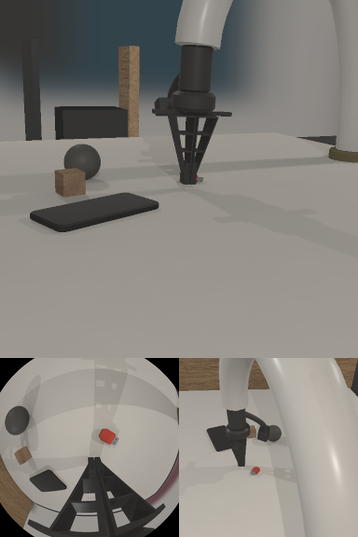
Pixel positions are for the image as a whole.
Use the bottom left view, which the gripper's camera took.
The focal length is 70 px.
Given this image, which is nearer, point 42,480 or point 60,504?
point 42,480

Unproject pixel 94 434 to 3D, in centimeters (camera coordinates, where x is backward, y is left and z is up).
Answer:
(-10.1, -0.7, 2.1)

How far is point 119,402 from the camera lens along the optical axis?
82mm

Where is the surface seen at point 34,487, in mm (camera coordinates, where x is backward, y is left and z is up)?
(-171, 237, -171)

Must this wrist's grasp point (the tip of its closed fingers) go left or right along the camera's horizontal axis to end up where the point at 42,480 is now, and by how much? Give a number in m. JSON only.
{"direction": "left", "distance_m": 0.138}

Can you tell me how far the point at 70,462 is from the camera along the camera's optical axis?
0.119m

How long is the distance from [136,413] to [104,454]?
9.9 centimetres

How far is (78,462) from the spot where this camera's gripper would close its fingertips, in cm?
3.0

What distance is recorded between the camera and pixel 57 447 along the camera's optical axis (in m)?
0.109

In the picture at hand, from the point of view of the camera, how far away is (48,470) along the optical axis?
0.123 m

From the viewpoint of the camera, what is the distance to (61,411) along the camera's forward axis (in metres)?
0.088

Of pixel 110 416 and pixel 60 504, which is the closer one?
pixel 110 416

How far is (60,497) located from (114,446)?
24.8 cm

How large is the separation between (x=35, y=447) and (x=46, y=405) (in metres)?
0.091

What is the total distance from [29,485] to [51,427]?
0.973 feet

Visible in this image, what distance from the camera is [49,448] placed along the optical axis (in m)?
0.109

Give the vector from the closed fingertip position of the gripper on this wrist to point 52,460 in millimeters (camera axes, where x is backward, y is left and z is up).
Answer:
(-10, 84, -1)

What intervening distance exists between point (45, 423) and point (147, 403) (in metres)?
0.209

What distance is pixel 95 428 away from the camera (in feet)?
0.322

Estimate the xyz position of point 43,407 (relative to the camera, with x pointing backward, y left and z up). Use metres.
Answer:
(-0.082, 0.084, 0.073)

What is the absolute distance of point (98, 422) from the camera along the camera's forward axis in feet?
0.312

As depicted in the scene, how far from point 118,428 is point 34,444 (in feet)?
0.549

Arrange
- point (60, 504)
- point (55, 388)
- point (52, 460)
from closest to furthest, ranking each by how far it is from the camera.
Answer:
point (55, 388) → point (52, 460) → point (60, 504)

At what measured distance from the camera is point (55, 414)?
3.50 inches

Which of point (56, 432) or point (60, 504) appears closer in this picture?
point (56, 432)

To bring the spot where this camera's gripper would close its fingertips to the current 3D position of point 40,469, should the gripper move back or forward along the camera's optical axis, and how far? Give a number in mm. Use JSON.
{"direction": "forward", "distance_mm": 21}

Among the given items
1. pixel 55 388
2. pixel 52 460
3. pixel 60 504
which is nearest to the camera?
pixel 55 388
